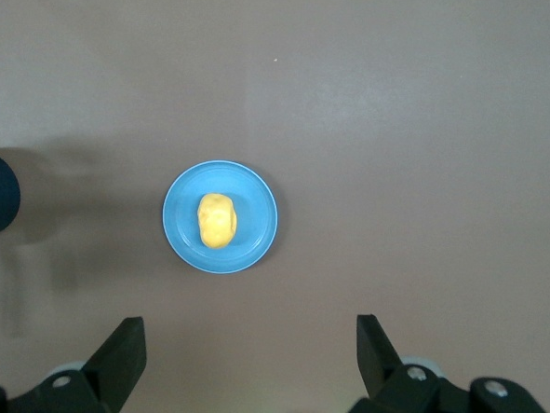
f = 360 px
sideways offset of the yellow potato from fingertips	Left by 0.08 meters.
